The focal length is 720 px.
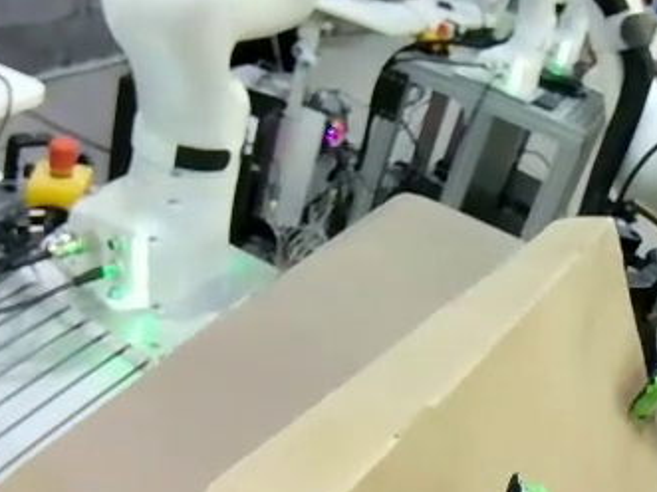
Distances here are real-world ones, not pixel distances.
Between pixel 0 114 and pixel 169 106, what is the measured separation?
0.374m

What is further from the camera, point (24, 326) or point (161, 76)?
point (24, 326)

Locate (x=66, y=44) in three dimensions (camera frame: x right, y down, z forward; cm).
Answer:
(-134.0, -103.2, 342.8)

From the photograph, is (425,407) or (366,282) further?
(366,282)

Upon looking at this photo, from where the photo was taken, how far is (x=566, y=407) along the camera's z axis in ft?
0.653

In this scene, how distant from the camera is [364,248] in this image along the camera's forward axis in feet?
2.347

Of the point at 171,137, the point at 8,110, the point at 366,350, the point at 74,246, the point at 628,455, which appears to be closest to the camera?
the point at 628,455

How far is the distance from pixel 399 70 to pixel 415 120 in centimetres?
23.1

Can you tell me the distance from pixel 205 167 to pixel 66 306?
21.4 centimetres

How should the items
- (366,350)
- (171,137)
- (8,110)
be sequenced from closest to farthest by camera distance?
(366,350) → (171,137) → (8,110)

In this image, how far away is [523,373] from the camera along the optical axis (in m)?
0.180

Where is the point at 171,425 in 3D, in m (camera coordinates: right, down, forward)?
(-0.102, 0.113, 0.446)

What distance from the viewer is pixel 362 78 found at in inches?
96.96

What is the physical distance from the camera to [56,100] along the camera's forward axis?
3048 millimetres

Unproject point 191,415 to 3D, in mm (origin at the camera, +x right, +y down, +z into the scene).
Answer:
(-91, 109, 459)

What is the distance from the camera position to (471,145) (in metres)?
2.103

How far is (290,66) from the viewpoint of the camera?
2377mm

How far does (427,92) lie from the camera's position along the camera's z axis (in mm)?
2247

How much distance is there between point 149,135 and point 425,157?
1930mm

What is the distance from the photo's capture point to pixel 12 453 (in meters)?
0.557

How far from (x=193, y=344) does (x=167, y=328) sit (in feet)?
0.727

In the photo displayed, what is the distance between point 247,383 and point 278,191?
1.835 m

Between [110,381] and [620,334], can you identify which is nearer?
[620,334]
